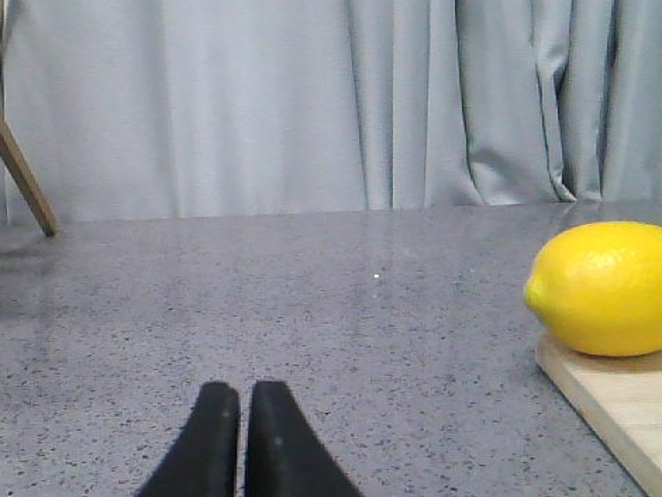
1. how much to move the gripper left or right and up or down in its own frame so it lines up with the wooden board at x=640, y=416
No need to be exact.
Right by 17 centimeters, down by 10 centimeters.
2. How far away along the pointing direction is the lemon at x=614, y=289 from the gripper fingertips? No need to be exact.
19 centimeters.
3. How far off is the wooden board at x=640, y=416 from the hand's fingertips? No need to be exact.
25 centimeters.
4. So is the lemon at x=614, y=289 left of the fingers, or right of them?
Right.
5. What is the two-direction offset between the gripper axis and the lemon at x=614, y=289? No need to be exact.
Right by 17 centimeters, down by 6 centimeters.
